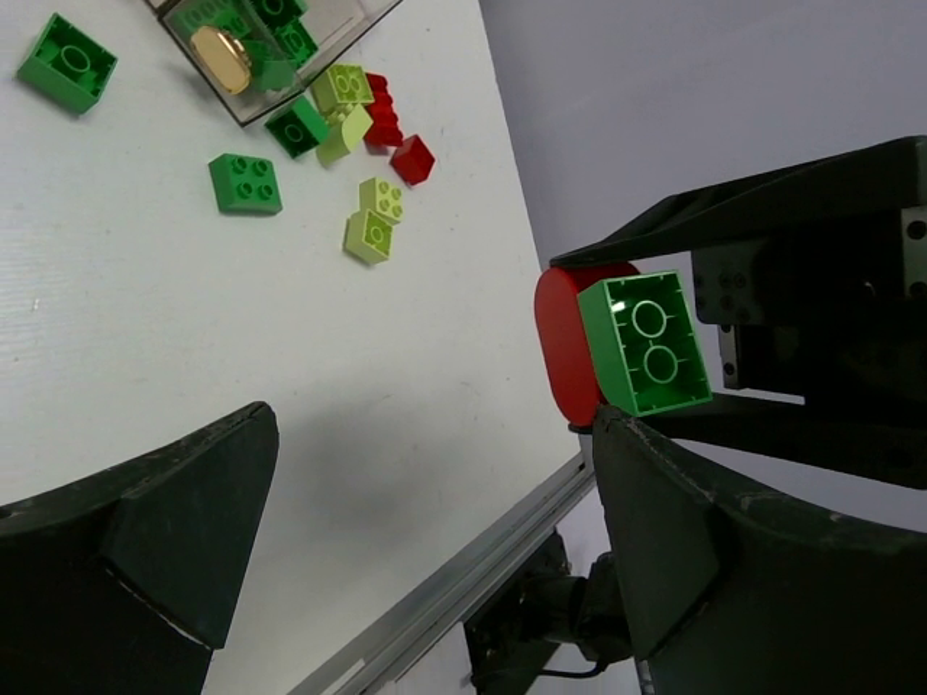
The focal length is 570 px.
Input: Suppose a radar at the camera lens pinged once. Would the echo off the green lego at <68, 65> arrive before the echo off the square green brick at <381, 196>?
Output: yes
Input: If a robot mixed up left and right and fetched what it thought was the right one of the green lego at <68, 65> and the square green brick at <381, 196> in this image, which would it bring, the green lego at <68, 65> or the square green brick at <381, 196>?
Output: the green lego
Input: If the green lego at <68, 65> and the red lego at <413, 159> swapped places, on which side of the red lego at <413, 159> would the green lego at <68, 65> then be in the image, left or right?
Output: right
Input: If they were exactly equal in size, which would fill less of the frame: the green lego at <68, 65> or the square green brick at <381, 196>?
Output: the square green brick
